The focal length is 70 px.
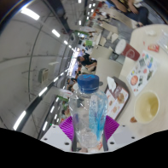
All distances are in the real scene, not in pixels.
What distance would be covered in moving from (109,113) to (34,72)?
178.94 inches

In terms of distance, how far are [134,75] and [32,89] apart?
4885mm

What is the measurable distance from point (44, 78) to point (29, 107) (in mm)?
2079

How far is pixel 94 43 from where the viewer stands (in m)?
2.095

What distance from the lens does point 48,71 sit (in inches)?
171.28

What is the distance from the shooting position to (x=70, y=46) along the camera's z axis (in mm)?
6837

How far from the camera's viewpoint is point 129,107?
0.310m

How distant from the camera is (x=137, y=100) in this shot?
17.5 centimetres

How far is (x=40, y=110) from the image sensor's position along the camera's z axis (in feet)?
15.517

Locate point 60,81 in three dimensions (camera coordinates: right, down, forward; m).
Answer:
(-2.429, -0.280, 7.595)

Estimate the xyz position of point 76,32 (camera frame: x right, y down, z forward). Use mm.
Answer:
(-807, -4799, 5742)

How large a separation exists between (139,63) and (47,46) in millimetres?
5139

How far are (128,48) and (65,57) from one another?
7766 millimetres

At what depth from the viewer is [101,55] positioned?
1583 millimetres

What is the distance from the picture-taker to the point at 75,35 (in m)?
5.972

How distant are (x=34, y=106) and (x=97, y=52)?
3891mm

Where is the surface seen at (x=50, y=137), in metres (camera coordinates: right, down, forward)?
(-0.041, 0.062, 0.063)

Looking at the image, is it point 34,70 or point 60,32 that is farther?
point 60,32

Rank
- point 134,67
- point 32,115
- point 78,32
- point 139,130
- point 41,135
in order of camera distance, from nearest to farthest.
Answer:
point 139,130 < point 134,67 < point 32,115 < point 41,135 < point 78,32

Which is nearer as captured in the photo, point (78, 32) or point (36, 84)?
point (36, 84)

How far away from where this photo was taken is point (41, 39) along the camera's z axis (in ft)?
9.958

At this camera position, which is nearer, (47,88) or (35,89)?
(35,89)

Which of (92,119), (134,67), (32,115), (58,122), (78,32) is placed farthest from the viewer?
(58,122)
